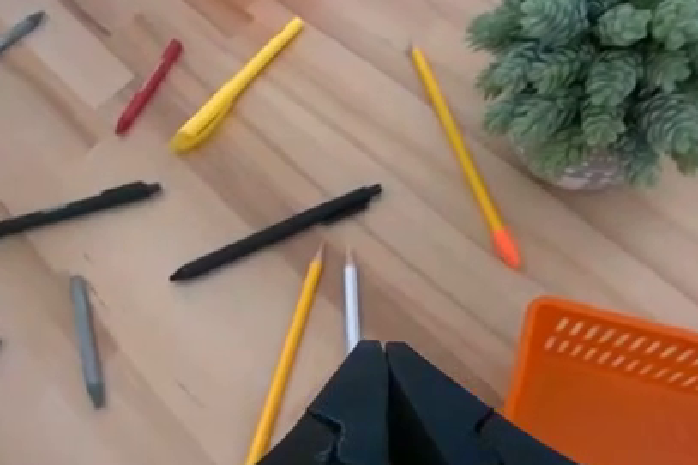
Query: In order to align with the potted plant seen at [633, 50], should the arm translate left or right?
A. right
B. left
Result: A
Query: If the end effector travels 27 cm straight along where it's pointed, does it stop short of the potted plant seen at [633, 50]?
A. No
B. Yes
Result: A
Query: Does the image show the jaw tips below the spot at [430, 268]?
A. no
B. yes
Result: B
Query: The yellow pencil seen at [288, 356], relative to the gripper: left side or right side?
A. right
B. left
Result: B
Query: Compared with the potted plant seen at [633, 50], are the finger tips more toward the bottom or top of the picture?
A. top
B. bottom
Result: B
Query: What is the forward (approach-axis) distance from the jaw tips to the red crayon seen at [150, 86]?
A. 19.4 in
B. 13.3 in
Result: B
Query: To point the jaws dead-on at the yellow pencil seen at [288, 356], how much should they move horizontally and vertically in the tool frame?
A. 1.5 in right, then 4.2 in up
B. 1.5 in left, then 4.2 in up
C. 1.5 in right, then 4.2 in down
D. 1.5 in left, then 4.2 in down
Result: D
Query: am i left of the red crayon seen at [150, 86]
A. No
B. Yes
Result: A
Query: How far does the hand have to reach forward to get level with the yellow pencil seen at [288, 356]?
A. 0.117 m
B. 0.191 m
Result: B
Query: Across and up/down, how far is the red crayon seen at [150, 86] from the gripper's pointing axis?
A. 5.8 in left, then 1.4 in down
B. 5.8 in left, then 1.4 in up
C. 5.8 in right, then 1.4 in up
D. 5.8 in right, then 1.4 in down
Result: B
